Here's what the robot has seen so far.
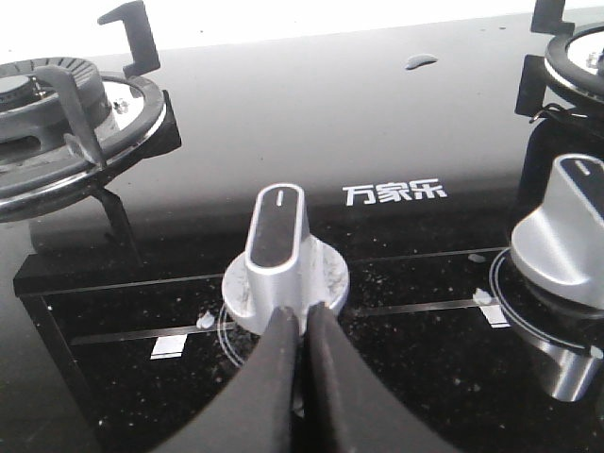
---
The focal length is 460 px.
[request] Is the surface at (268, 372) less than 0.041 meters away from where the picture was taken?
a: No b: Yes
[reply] a: No
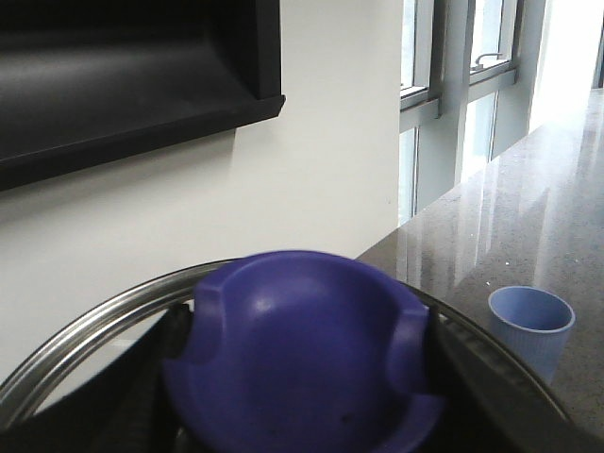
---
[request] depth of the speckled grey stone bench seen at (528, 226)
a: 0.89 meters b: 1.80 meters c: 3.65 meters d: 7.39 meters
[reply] a: 0.89 meters
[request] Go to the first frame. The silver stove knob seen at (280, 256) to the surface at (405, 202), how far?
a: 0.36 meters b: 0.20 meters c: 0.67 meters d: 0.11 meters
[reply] d: 0.11 meters
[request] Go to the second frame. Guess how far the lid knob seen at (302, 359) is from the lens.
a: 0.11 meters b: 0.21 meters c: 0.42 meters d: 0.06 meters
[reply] a: 0.11 meters
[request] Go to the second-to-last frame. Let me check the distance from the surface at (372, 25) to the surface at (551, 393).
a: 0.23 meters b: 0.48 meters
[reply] b: 0.48 meters
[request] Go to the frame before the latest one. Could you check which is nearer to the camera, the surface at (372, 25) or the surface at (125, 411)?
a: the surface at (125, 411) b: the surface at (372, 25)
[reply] a: the surface at (125, 411)
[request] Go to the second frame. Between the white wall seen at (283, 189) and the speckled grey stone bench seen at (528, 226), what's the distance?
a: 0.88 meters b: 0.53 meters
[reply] b: 0.53 meters
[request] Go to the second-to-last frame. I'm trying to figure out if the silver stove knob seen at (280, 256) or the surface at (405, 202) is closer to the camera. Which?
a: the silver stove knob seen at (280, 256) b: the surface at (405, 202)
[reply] a: the silver stove knob seen at (280, 256)
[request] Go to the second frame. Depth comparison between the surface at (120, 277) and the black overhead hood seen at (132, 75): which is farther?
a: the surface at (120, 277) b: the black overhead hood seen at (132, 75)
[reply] a: the surface at (120, 277)
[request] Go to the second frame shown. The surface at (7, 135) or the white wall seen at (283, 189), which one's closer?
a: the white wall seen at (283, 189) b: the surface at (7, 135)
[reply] b: the surface at (7, 135)
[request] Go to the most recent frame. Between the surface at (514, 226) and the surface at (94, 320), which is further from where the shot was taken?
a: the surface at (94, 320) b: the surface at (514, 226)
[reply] b: the surface at (514, 226)
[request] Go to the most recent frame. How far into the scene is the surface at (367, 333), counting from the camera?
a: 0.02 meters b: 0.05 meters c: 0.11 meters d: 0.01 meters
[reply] c: 0.11 meters
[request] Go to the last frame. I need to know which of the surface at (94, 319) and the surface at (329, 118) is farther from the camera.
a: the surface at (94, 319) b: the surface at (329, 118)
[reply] b: the surface at (329, 118)
